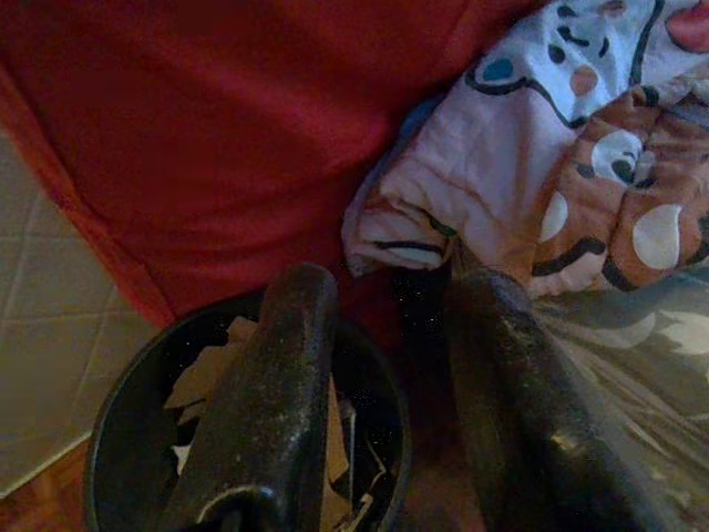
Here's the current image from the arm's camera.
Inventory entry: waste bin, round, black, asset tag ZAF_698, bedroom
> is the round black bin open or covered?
open
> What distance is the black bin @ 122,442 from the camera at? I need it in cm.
43.5 centimeters
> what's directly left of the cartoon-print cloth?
the red fabric
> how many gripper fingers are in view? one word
two
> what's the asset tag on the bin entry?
ZAF_698
